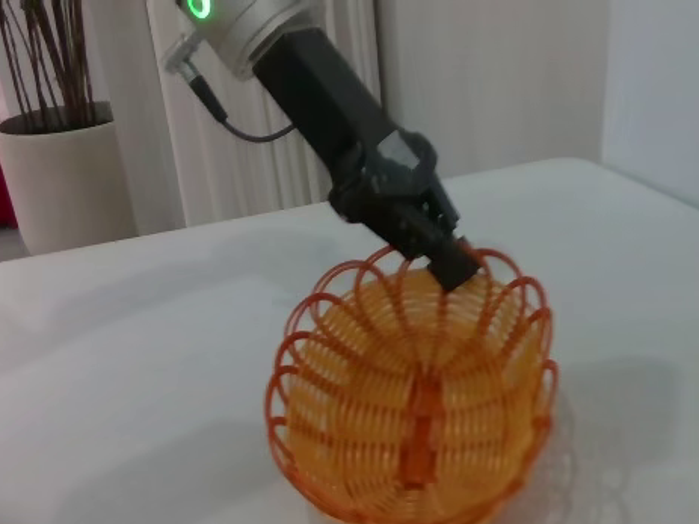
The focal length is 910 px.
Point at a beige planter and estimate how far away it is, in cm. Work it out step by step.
Position in the image: (65, 177)
Edges: (9, 190), (123, 166)
Span in pixels = √((123 − 9)² + (190 − 166)²) = 116 px
True span ≈ 26.4 cm
Depth = focal length × true span ÷ span in pixels = 910 × 26.4 ÷ 116 = 207.1 cm
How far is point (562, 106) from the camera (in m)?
1.311
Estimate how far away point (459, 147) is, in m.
1.714
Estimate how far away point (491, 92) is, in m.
1.529
